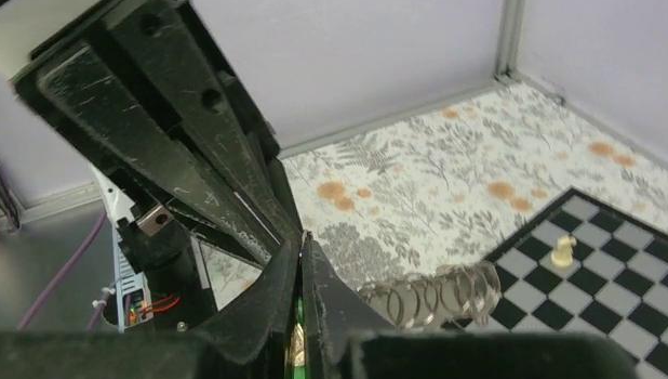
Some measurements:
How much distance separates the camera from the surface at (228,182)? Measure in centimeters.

I'd estimate 17.0cm.

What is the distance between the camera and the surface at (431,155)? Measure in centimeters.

81.6cm, roughly.

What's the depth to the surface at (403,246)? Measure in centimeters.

The surface at (403,246) sits about 66.9cm away.

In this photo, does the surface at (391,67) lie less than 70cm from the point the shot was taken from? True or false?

false

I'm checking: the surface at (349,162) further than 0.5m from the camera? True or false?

true

